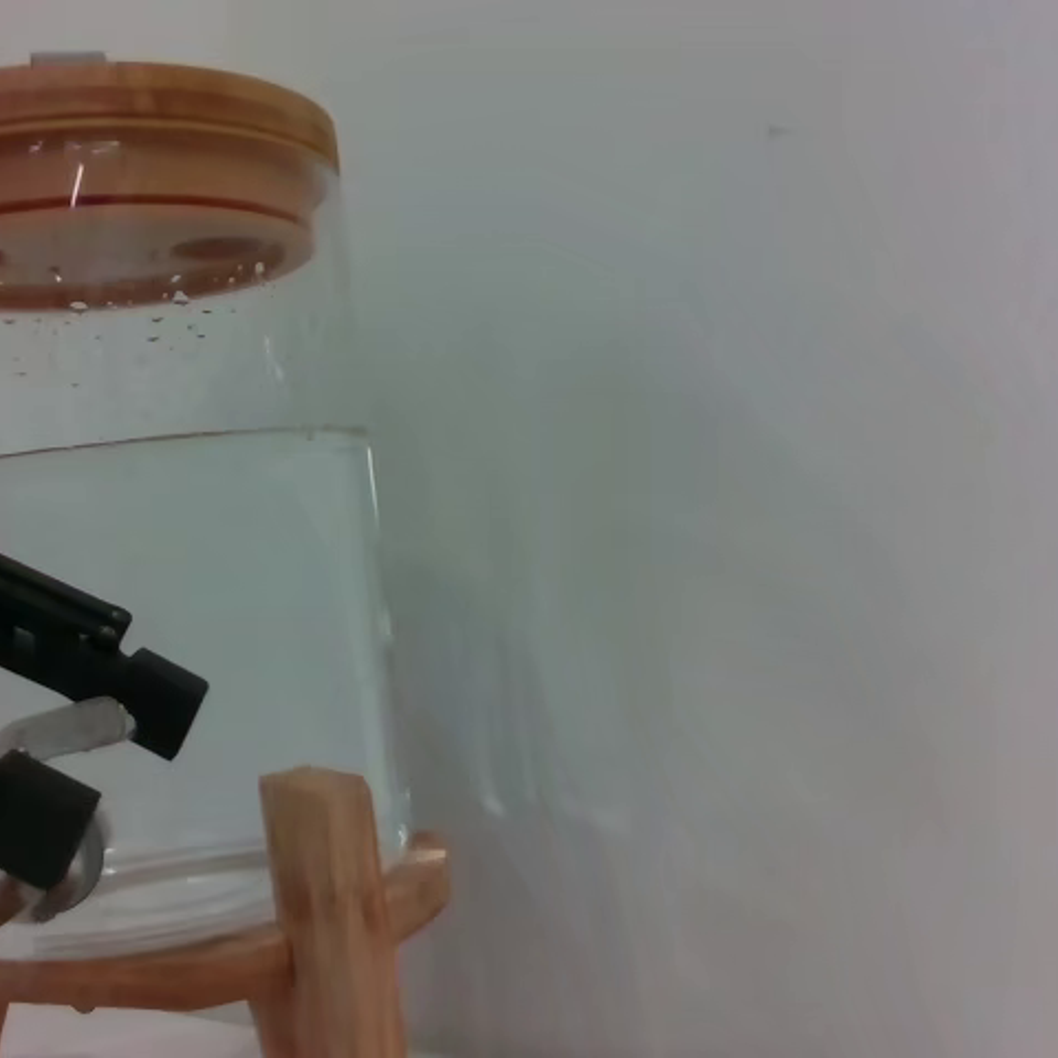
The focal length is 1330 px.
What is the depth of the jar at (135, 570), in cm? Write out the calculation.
Physical size ≈ 22.1 cm
Edge pixels: (52, 66), (197, 937)
Apparent size = √((197 - 52)² + (937 - 66)²) = 883 px
Distance from the camera = focal length · physical size / apparent size = 1330 · 22.1 / 883 = 33.3 cm
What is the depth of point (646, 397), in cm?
44.6
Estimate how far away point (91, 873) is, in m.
0.338
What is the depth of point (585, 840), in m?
0.478
